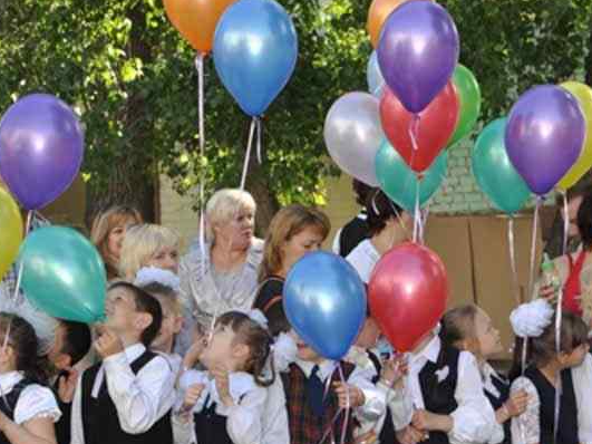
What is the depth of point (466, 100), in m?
7.832
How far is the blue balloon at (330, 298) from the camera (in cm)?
644.5
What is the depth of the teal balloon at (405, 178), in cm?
748.4
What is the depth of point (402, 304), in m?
6.648
